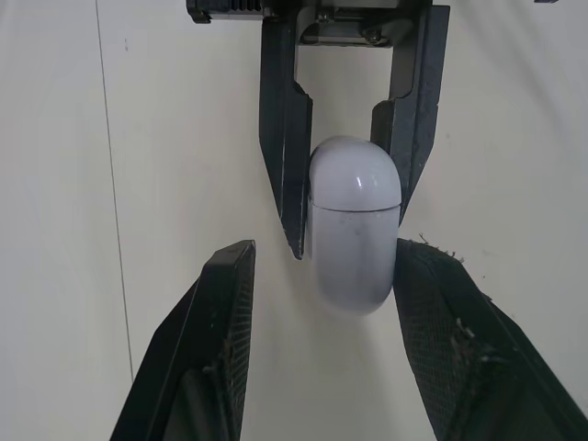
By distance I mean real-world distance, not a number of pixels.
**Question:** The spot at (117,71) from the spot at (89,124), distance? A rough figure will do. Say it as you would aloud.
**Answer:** Two inches.

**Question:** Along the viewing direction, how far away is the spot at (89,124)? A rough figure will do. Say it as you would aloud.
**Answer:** Eleven inches.

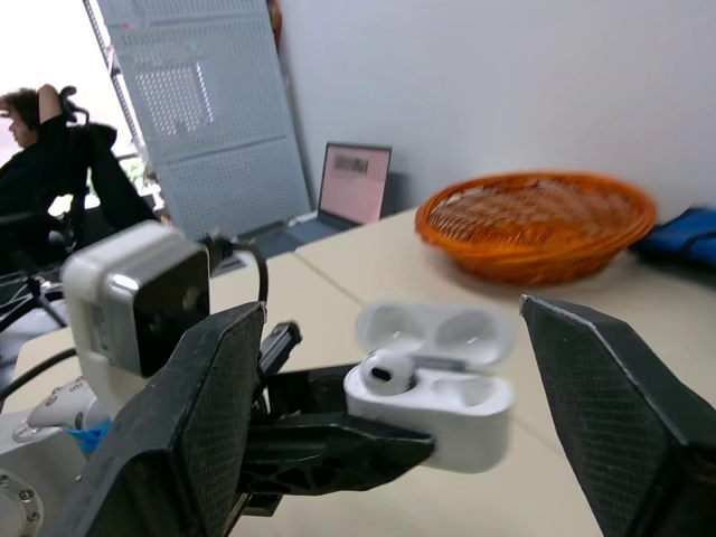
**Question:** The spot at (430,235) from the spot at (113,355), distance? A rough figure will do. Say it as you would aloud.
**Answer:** Eighteen inches.

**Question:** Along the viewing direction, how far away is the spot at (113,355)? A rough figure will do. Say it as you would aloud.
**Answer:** Six inches.

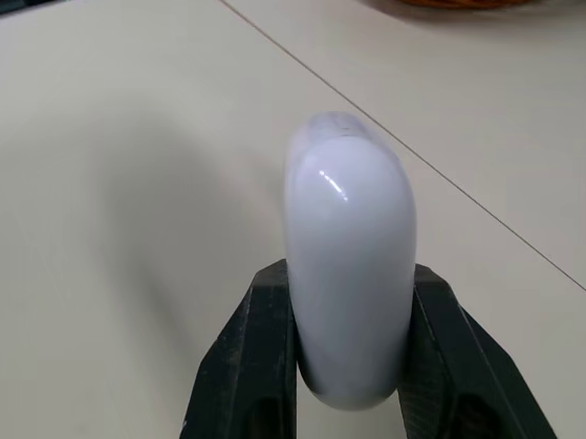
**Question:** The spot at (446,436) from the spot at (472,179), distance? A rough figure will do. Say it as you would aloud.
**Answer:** Eight inches.

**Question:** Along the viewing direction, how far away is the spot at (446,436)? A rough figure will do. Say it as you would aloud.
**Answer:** Two inches.

